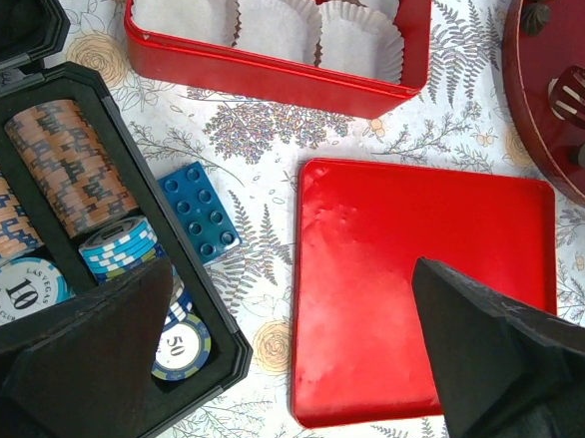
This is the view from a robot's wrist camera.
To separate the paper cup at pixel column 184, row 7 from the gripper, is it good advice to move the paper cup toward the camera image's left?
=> Yes.
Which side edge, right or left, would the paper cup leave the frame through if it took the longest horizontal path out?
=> Right.
